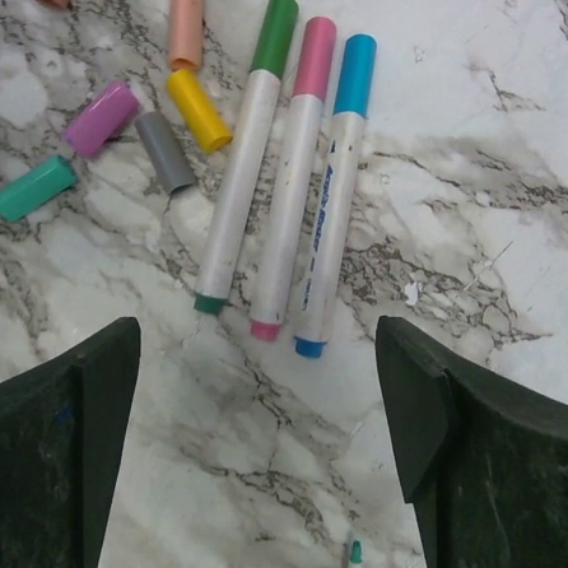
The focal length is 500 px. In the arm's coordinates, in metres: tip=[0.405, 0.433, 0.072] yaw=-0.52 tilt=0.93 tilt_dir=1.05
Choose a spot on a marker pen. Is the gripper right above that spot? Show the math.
Marker pen: pixel (322, 269)
Where the gripper would land: (260, 319)
Offset right in the picture: about 0.023 m
Offset up in the picture: about 0.018 m
Picture right, in the arm's axes = (cos(yaw), sin(yaw)) = (cos(-0.52), sin(-0.52)) = (0.868, -0.497)
Picture up, in the arm's axes = (-sin(yaw), cos(yaw)) = (0.497, 0.868)
Move = offset right * picture right + offset up * picture up = 0.023 * (0.868, -0.497) + 0.018 * (0.497, 0.868) = (0.029, 0.004) m
Target = tip + move = (0.405, 0.433) + (0.029, 0.004) = (0.434, 0.437) m
Length of the move = sqrt(0.029^2 + 0.004^2) = 0.029 m
Lined up (within 0.02 m)? 0.029 >= 0.02, so no
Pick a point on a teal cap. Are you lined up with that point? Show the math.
Teal cap: pixel (54, 176)
Where the gripper would land: (260, 319)
Offset right in the picture: about -0.076 m
Offset up in the picture: about 0.053 m
Picture right, in the arm's axes = (cos(yaw), sin(yaw)) = (cos(-0.52), sin(-0.52)) = (0.868, -0.497)
Picture up, in the arm's axes = (-sin(yaw), cos(yaw)) = (0.497, 0.868)
Move = offset right * picture right + offset up * picture up = -0.076 * (0.868, -0.497) + 0.053 * (0.497, 0.868) = (-0.040, 0.084) m
Target = tip + move = (0.405, 0.433) + (-0.040, 0.084) = (0.365, 0.517) m
Length of the move = sqrt((-0.040)^2 + 0.084^2) = 0.093 m
Lined up (within 0.02 m)? 0.093 >= 0.02, so no
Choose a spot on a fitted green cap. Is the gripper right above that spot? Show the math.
Fitted green cap: pixel (283, 8)
Where the gripper would land: (260, 319)
Offset right in the picture: about 0.009 m
Offset up in the picture: about 0.115 m
Picture right, in the arm's axes = (cos(yaw), sin(yaw)) = (cos(-0.52), sin(-0.52)) = (0.868, -0.497)
Picture up, in the arm's axes = (-sin(yaw), cos(yaw)) = (0.497, 0.868)
Move = offset right * picture right + offset up * picture up = 0.009 * (0.868, -0.497) + 0.115 * (0.497, 0.868) = (0.065, 0.095) m
Target = tip + move = (0.405, 0.433) + (0.065, 0.095) = (0.470, 0.528) m
Length of the move = sqrt(0.065^2 + 0.095^2) = 0.115 m
Lined up (within 0.02 m)? 0.115 >= 0.02, so no
